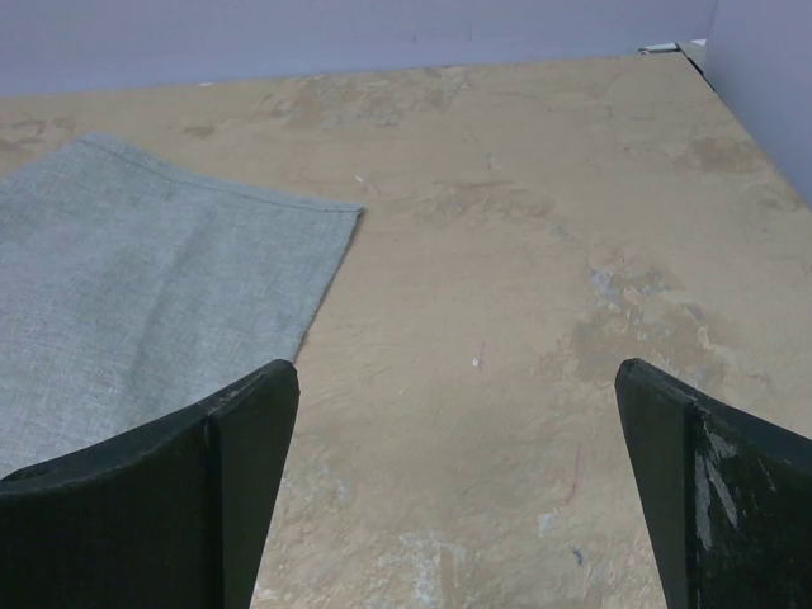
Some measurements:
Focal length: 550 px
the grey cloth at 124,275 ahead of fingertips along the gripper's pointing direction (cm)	12.8
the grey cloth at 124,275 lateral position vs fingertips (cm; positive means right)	-18.9
